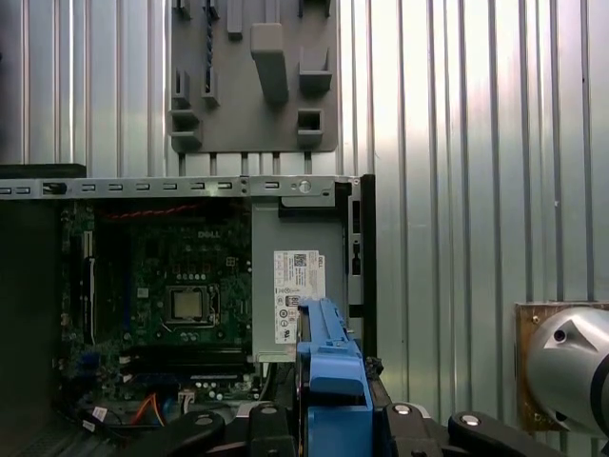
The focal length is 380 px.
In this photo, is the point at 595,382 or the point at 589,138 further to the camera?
the point at 589,138

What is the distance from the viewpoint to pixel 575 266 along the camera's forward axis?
1.541 ft

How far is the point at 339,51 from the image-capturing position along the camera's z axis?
0.474m

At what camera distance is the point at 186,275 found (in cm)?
44.9

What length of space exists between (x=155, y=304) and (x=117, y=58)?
1.024 ft

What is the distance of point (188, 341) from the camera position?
45.1 centimetres

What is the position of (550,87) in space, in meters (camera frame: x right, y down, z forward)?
(0.313, -0.185, 0.474)

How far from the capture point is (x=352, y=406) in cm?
12.0

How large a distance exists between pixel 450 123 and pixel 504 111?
71mm

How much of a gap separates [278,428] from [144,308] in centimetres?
40.4

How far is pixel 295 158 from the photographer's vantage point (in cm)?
47.1

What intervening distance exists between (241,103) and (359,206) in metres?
0.247

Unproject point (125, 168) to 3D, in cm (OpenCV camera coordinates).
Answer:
(-22.6, -8.1, 47.1)

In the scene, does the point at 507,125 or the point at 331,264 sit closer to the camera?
the point at 331,264

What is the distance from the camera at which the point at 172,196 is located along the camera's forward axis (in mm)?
304

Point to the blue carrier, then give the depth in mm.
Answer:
(328, 366), 123 mm

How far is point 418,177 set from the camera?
47.2 cm
